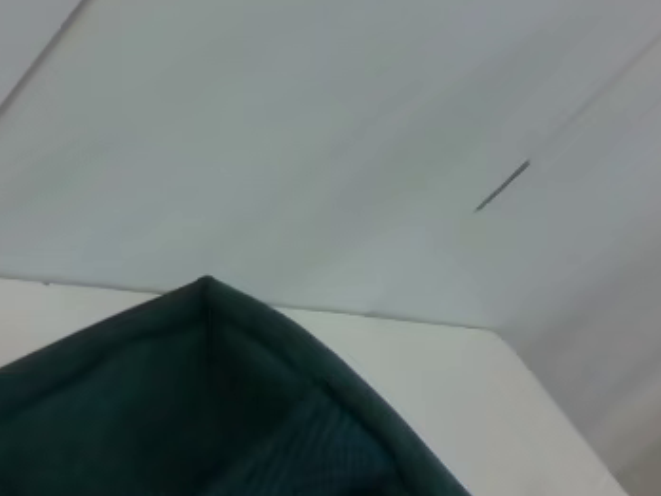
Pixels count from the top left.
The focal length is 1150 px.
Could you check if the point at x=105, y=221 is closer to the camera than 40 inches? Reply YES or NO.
YES.
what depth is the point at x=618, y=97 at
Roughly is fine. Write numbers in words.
Twenty-seven inches.
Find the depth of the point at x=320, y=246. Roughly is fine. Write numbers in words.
Twenty-six inches.
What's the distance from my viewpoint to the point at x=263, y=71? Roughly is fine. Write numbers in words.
Nineteen inches.
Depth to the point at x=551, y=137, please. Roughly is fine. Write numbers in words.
Twenty-seven inches.
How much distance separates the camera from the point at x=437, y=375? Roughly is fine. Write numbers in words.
Thirty-two inches.
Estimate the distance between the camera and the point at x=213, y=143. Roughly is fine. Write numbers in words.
Twenty inches.
